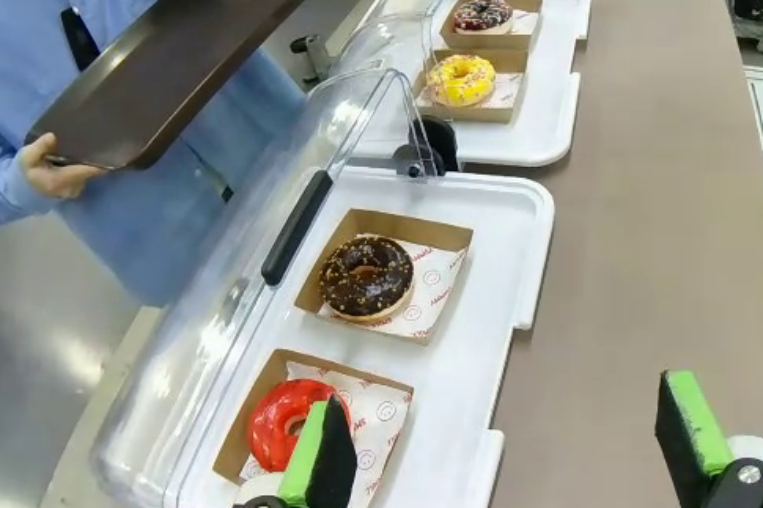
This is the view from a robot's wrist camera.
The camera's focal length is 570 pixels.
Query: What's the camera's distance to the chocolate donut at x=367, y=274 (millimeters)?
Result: 544 mm
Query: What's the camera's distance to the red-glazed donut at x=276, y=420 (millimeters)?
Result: 443 mm
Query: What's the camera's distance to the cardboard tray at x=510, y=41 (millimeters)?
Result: 794 mm
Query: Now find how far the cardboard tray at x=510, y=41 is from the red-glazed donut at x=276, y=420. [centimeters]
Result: 60.3 cm
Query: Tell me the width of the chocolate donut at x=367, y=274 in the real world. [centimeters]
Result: 9.0 cm
